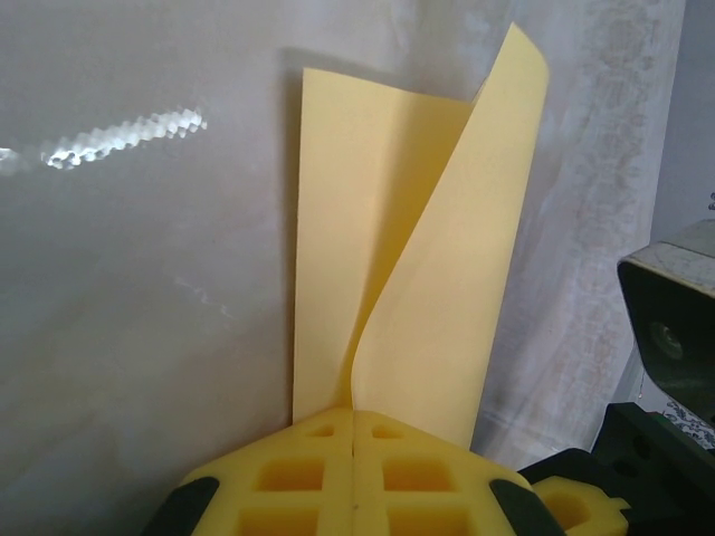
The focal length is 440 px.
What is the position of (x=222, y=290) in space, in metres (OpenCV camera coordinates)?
(-0.019, 0.003, 0.067)

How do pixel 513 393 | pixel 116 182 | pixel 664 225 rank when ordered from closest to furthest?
pixel 116 182 < pixel 513 393 < pixel 664 225

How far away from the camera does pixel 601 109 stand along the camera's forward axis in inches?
8.29

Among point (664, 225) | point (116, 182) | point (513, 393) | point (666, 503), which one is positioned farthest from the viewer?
point (664, 225)

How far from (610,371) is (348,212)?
0.399m

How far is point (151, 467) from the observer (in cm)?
6.3

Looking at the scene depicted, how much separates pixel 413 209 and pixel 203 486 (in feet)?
0.217

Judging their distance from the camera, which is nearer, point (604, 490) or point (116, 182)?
point (116, 182)

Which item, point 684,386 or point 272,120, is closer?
point 272,120

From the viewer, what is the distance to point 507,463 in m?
0.202

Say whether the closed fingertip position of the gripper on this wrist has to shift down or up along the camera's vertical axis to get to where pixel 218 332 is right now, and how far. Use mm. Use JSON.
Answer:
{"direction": "up", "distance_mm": 25}

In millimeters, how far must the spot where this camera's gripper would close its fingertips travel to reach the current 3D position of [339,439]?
19

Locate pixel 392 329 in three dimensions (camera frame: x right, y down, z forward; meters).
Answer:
(0.010, 0.013, 0.100)

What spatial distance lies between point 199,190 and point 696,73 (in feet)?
1.825

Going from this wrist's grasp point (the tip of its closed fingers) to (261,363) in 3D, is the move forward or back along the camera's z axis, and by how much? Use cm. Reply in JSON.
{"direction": "back", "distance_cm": 1.8}

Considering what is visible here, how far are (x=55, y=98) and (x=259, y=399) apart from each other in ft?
0.175

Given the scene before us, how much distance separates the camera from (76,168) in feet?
0.161

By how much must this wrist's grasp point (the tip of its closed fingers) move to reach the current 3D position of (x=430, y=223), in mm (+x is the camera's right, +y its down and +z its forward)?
(18, -45, 8)

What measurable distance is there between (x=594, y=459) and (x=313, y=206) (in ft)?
0.312

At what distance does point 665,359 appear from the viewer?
99mm

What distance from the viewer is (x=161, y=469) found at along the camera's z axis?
2.54 inches

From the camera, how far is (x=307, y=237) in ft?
0.252

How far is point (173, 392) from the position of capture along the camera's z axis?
6.4 cm

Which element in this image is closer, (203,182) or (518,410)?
(203,182)

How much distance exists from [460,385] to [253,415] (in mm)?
71

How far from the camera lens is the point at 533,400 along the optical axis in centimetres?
21.3

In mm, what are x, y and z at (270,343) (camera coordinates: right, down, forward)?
(-14, 12, 76)
